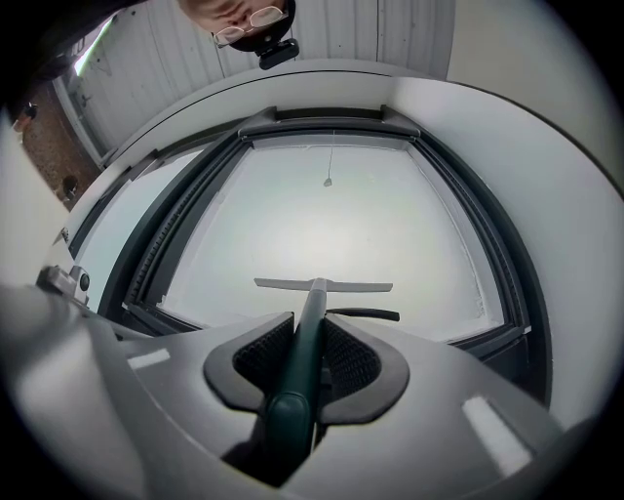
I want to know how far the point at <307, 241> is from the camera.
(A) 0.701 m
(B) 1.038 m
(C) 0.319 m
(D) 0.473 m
(C) 0.319 m
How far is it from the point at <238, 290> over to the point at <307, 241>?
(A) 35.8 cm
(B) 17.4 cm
(B) 17.4 cm
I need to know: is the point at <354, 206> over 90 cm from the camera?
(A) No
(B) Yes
(A) No
